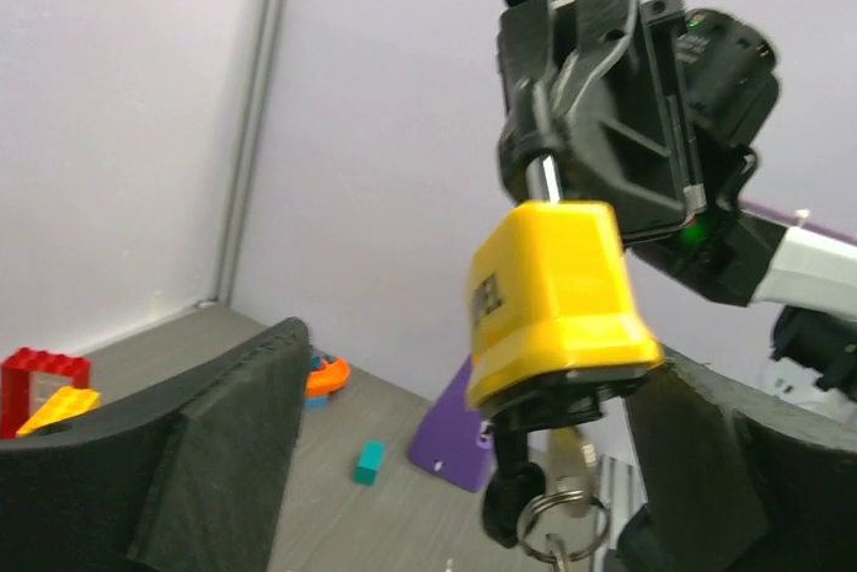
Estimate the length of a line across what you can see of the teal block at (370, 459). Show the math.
Actual size ≈ 5.2 cm
Edge pixels: (362, 484), (376, 442)
Apparent size = sqrt((376 - 362)^2 + (484 - 442)^2) = 44 px
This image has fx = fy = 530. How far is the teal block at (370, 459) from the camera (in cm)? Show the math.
Depth = focal length * actual size / apparent size = 530 * 5.2 / 44 = 62.6 cm
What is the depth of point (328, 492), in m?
0.62
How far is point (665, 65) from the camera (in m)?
0.21
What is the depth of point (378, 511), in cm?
61.4
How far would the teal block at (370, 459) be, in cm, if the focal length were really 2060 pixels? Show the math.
Depth = focal length * actual size / apparent size = 2060 * 5.2 / 44 = 243.5 cm
